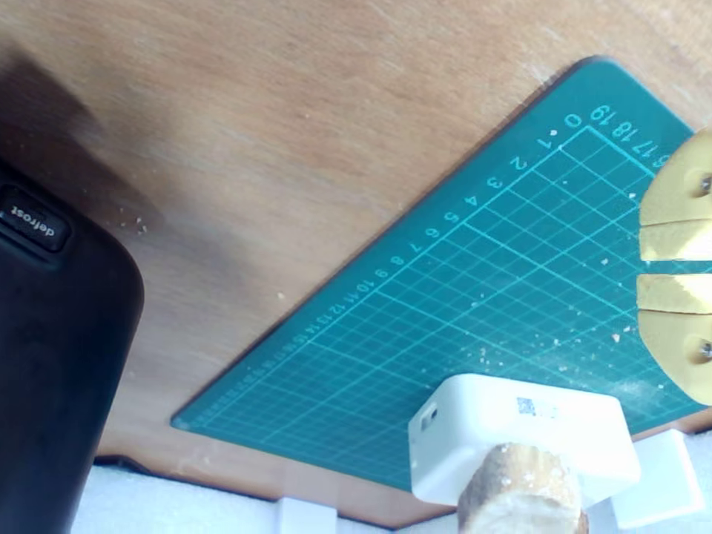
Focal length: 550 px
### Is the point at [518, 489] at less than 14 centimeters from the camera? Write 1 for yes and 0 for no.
0

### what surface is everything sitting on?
It looks like a wooden tabletop.

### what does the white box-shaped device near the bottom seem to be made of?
It seems to be made of smooth white plastic.

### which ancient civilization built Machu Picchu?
The Inca built Machu Picchu.

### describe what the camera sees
A wrist view of a table with a green gridded mat, a black appliance with a defrost button on the left, a white box-shaped device with a brownish object in front of it at the bottom, and yellow gripper fingers on the right.

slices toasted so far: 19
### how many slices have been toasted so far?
19 slices have been toasted so far.

